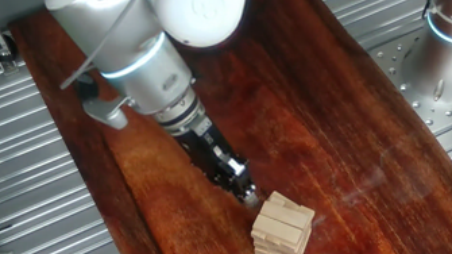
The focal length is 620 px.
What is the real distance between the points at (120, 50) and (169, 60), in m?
0.07
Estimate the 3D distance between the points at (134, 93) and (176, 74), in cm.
6.1
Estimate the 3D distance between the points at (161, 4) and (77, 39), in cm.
16.4
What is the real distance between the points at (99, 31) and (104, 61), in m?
0.04
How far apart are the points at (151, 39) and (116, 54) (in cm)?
4.9
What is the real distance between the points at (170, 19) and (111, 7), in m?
0.11
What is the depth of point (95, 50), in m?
0.78
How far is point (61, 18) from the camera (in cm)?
75.3
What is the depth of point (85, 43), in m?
0.78
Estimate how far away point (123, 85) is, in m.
0.82
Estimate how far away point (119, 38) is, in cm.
77.3
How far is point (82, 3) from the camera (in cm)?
73.5
